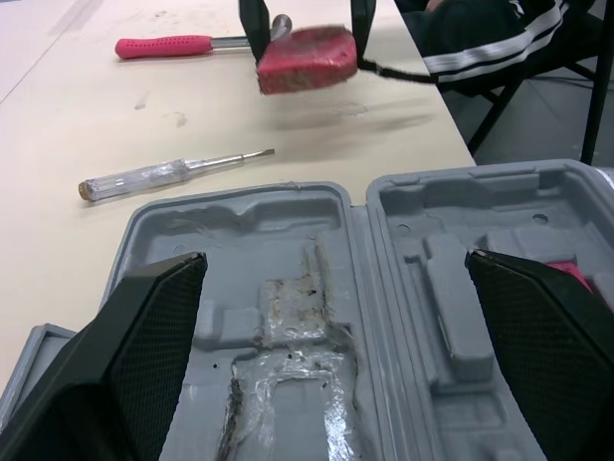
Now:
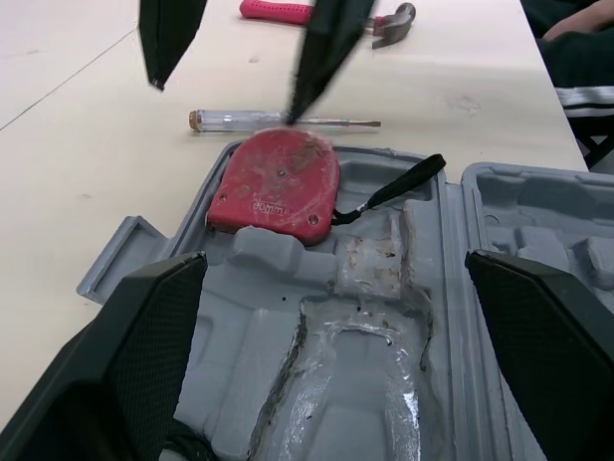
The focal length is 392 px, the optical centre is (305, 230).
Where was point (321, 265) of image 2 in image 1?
[246, 321]
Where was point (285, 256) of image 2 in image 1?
[207, 322]
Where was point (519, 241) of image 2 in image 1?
[427, 251]
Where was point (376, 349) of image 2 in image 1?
[313, 394]
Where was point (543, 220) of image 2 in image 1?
[450, 219]
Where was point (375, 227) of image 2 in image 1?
[294, 265]
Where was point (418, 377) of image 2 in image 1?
[354, 416]
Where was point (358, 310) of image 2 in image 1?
[290, 357]
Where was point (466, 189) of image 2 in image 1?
[370, 209]
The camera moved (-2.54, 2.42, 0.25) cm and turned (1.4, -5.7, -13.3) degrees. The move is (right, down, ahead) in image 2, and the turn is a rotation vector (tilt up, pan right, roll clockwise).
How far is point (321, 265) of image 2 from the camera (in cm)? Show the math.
Same point in image 1: (246, 321)
Lens distortion: small
Corrected for the turn = (246, 321) rotated by (-1.4, 5.7, 13.3) degrees = (265, 318)
Disparity in x = 265 - 321 = -56 px
Pixels from centre = 265 - 305 = -40 px
Depth = (focal length × move right - pixels from centre × move ahead) / disparity = (392 × (-2.54) - (-40) × 0.25) / (-56) = (-995.68 - (-10)) / (-56) = -985.68 / (-56) = 17.6 cm
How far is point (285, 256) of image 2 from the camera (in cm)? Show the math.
Same point in image 1: (207, 322)
Lens distortion: small
Corrected for the turn = (207, 322) rotated by (-1.4, 5.7, 13.3) degrees = (228, 310)
Disparity in x = 228 - 285 = -57 px
Pixels from centre = 228 - 305 = -77 px
Depth = (focal length × move right - pixels from centre × move ahead) / disparity = (392 × (-2.54) - (-77) × 0.25) / (-57) = (-995.68 - (-19.25)) / (-57) = -976.43 / (-57) = 17.1 cm
